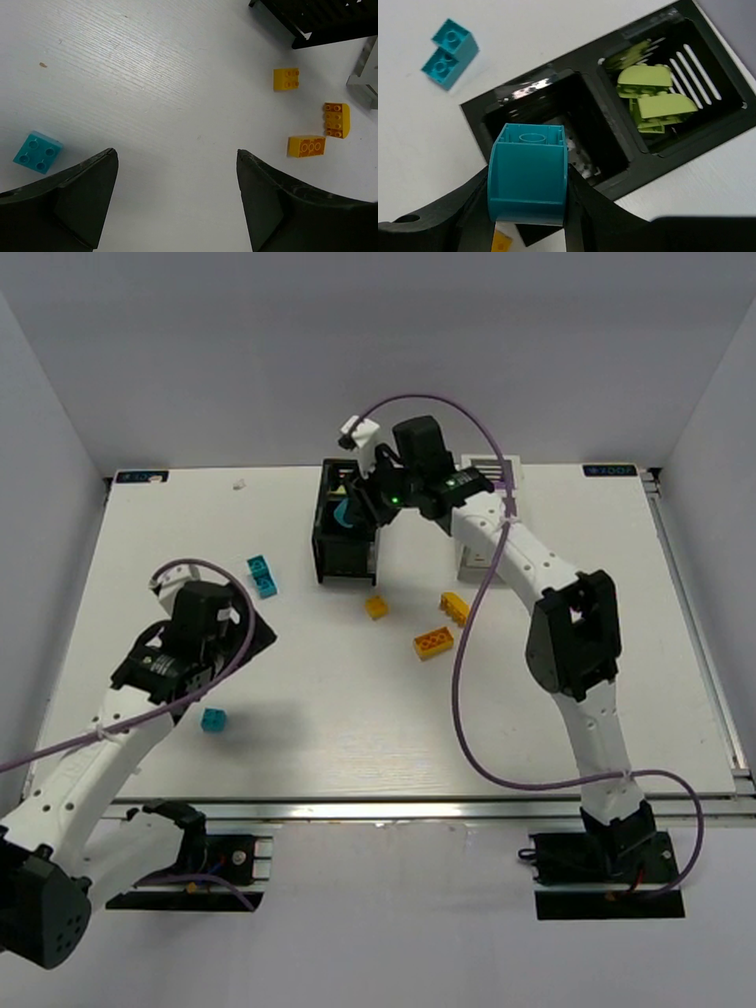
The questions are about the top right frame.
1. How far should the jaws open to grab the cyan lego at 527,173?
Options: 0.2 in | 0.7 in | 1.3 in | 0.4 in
1.3 in
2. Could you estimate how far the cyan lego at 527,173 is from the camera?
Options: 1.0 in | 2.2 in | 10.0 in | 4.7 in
4.7 in
